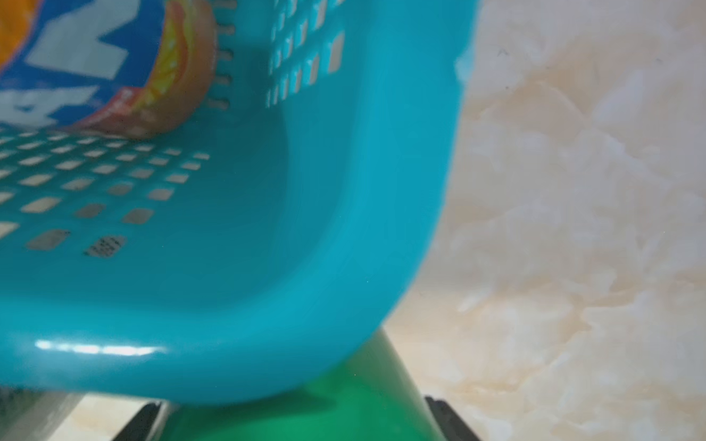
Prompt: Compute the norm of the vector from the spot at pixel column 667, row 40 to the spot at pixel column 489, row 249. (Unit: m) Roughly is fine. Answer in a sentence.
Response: The spot at pixel column 667, row 40 and the spot at pixel column 489, row 249 sit about 0.10 meters from each other.

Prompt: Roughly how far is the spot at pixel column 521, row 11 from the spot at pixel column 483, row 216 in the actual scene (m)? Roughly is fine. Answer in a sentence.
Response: The distance from the spot at pixel column 521, row 11 to the spot at pixel column 483, row 216 is 0.08 meters.

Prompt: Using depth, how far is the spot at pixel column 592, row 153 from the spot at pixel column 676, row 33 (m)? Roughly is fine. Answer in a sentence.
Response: In the real scene, the spot at pixel column 592, row 153 and the spot at pixel column 676, row 33 are separated by 0.05 meters, point to point.

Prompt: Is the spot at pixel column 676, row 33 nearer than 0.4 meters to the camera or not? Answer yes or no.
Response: Yes

